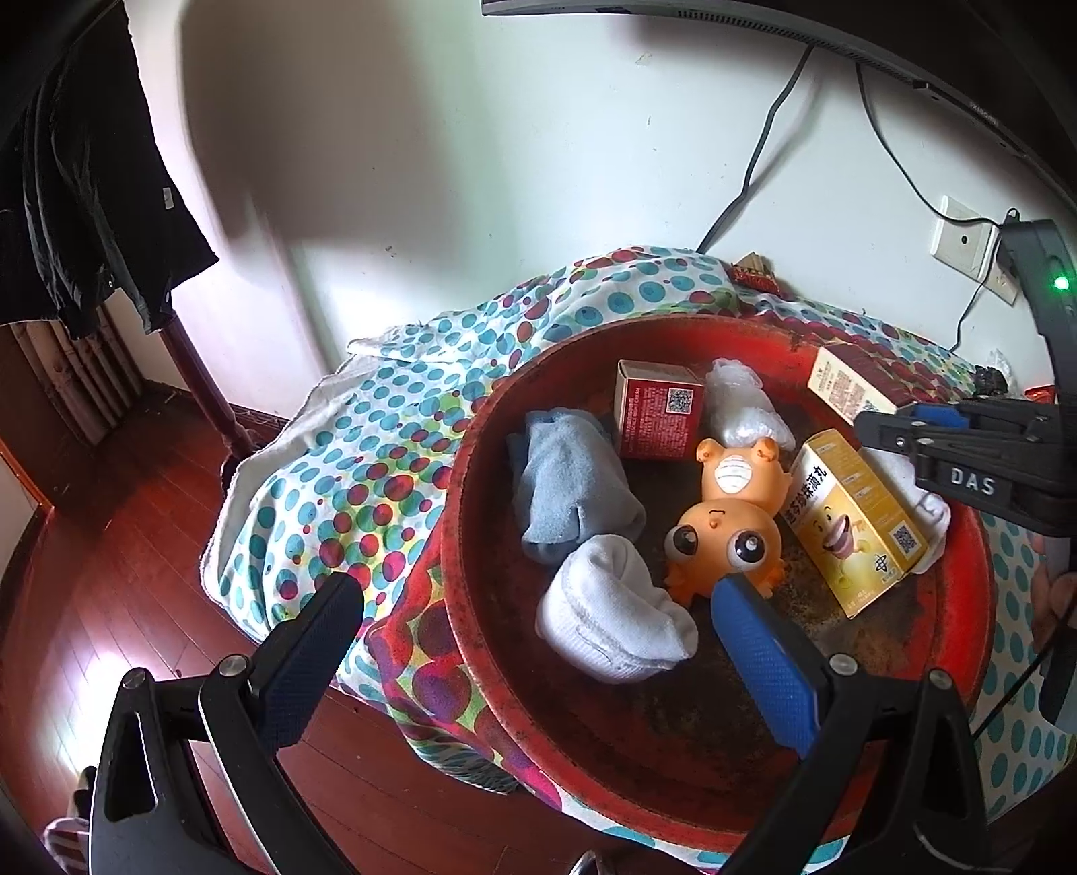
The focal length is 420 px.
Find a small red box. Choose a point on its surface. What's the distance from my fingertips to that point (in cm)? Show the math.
Where the fingertips would meet: pixel (535, 565), depth ≈ 13.1 cm
Small red box: pixel (657, 416), depth ≈ 20.6 cm
Forward = object depth - fingertip depth = 20.6 - 13.1 = 7.5 cm
Right of the fingertips ≈ 6.2 cm
Down from the fingertips ≈ -5.5 cm
Straight-line distance = √(forward² + right² + down²) = √(7.5² + 6.2² + (-5.5)²) = 11.2 cm
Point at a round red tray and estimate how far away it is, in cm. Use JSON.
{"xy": [472, 470], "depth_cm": 19.6}
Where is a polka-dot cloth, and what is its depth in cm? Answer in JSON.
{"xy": [351, 470], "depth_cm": 37.9}
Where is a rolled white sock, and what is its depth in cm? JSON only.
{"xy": [606, 626], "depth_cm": 13.0}
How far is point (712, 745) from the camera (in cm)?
13.2
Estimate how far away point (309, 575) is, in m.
0.324
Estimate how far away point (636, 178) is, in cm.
38.0
